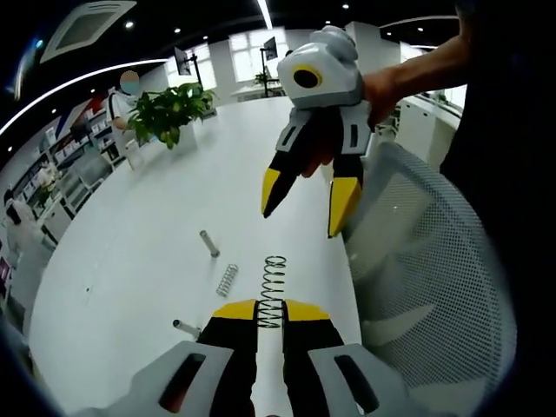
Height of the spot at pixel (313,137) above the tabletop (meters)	0.176
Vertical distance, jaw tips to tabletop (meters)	0.127
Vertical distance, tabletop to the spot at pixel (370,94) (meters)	0.227
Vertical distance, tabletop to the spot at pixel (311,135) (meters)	0.179
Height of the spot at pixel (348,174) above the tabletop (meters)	0.169
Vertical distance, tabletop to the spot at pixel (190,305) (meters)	0.000
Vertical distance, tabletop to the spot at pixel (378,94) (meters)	0.227
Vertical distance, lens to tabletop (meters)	0.250
